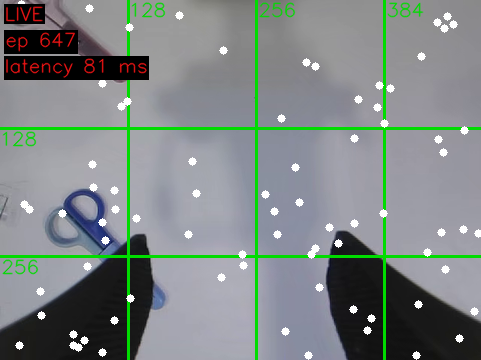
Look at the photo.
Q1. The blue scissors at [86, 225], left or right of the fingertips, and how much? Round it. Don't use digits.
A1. Left thirteen centimetres

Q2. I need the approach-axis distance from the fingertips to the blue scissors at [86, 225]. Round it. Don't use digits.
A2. Seventeen centimetres

